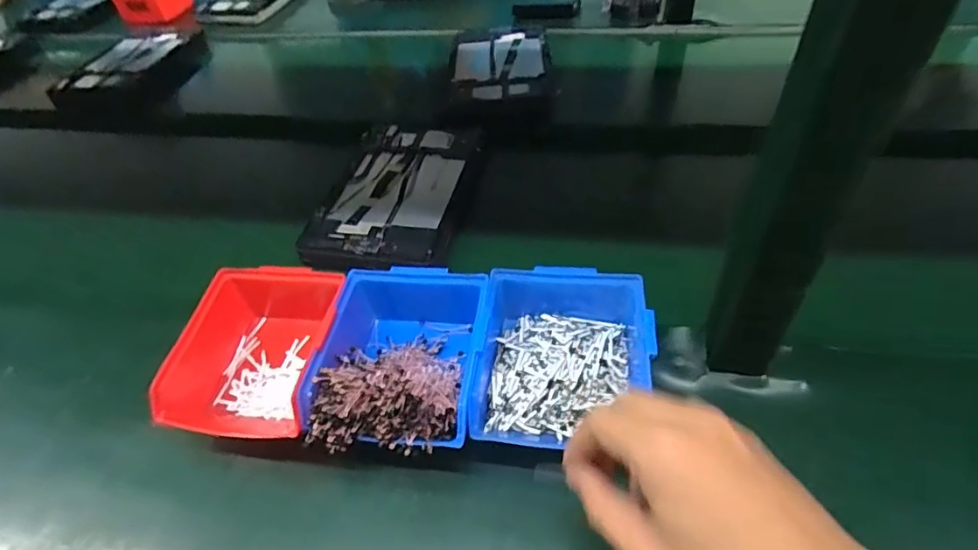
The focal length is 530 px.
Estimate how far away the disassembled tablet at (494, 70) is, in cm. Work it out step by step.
Endpoints: (449, 65), (550, 65)
True size ≈ 15.2 cm
Size in the image = 550 − 449 = 101 px
Distance from the camera = focal length × true size ÷ size in the image = 530 × 15.2 ÷ 101 = 79.8 cm
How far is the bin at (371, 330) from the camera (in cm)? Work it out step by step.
Endpoints: (299, 391), (469, 390)
True size ≈ 13.7 cm
Size in the image = √((469 − 299)² + (391 − 390)²) = 170 px
Distance from the camera = focal length × true size ÷ size in the image = 530 × 13.7 ÷ 170 = 42.7 cm
